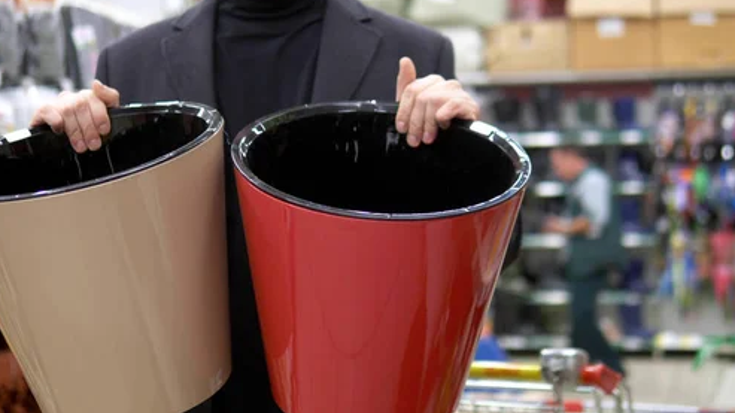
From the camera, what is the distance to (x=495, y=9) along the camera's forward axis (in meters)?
7.11

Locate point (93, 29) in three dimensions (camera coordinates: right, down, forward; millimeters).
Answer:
(-1075, -695, 3572)

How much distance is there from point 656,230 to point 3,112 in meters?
5.68

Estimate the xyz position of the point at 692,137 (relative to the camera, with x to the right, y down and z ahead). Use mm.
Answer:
(2527, -533, 7036)

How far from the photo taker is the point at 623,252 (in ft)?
21.4

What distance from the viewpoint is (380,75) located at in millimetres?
1201

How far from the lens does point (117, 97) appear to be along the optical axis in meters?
0.95

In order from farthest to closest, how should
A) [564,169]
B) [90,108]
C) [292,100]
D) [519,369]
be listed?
[564,169] > [519,369] > [292,100] > [90,108]

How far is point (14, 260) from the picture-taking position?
2.39 feet

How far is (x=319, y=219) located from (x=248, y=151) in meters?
0.15

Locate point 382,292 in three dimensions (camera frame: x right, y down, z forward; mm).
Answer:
(12, 70, 733)

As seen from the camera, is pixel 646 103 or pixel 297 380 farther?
pixel 646 103

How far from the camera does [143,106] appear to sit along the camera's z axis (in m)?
0.94

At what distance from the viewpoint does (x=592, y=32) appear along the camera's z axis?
23.0ft

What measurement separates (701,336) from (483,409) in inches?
228

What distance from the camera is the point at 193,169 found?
0.77 metres

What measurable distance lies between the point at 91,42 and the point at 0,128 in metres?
0.86

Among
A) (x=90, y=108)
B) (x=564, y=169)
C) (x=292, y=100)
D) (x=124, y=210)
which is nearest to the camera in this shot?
(x=124, y=210)

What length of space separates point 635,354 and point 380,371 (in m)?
7.11

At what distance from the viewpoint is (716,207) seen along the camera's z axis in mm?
7057

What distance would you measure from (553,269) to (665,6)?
2.24m

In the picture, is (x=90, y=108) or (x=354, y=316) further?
(x=90, y=108)
